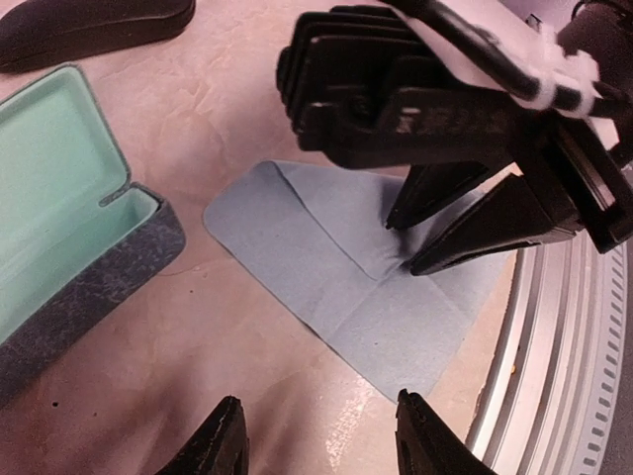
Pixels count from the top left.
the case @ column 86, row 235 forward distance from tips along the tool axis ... 5.6 centimeters
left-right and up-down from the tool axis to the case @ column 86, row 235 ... 10.2 centimeters to the left, 3.1 centimeters up
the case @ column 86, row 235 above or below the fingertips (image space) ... above
